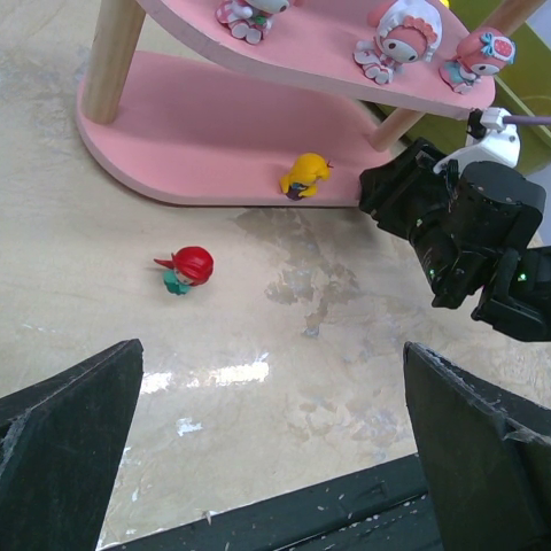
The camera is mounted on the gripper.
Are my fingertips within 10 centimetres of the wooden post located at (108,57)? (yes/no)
no
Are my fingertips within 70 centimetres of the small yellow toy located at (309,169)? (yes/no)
yes
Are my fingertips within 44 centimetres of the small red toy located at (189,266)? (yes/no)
yes
